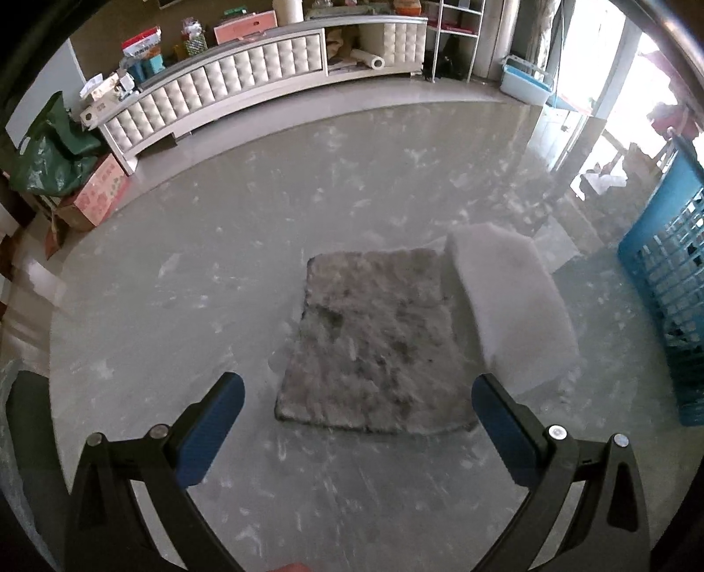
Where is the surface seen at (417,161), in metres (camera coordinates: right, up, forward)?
(0.049, 0.105, 0.191)

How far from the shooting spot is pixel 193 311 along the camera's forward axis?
0.468ft

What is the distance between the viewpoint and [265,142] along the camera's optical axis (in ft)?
0.684

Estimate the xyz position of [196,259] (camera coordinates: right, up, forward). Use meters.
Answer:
(-0.107, 0.023, 0.158)

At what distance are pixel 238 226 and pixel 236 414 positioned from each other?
0.124 m

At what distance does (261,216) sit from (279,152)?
7.4 cm

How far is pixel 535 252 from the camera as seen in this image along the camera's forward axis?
132 millimetres

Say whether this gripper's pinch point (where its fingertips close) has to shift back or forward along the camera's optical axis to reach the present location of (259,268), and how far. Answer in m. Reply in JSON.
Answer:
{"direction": "forward", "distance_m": 0.023}

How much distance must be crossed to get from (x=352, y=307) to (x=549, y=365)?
10.8cm

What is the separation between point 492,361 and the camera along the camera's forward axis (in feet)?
0.367

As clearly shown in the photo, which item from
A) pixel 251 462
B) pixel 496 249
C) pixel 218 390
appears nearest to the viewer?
pixel 218 390

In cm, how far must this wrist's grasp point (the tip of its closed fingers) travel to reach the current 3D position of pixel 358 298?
3.3

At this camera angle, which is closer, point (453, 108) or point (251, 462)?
point (251, 462)

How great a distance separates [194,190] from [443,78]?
5.638 ft

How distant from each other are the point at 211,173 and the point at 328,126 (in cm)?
11.4

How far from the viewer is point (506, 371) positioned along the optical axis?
10.9 centimetres

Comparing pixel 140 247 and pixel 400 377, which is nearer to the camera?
pixel 400 377

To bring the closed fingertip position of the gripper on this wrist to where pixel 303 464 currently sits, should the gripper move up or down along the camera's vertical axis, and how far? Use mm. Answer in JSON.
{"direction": "down", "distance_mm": 47}

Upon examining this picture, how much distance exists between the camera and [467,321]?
0.415 ft

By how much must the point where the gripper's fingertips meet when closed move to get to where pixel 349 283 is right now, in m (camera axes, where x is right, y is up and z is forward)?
(-0.003, 0.040, 0.005)

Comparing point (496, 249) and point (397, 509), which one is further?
point (496, 249)

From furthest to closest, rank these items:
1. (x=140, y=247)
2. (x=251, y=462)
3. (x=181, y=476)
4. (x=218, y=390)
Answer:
(x=140, y=247), (x=251, y=462), (x=218, y=390), (x=181, y=476)

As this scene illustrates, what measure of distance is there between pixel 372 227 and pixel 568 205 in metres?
0.185

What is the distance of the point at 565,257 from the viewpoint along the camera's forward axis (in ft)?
0.503

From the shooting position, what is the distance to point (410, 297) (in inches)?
5.17

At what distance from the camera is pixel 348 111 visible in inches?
38.12

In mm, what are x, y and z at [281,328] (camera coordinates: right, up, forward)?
(-39, -18, 138)
